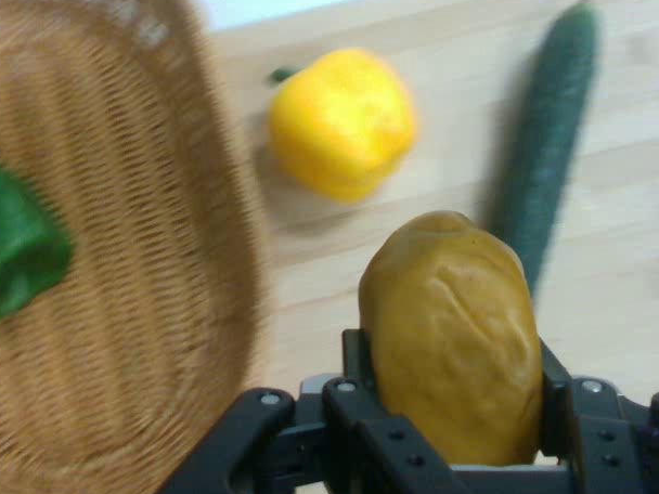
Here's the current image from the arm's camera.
(1) For my depth test, please say which of pixel (80, 447) and the yellow-brown potato at pixel (453, 335) is the farther object.
Solution: pixel (80, 447)
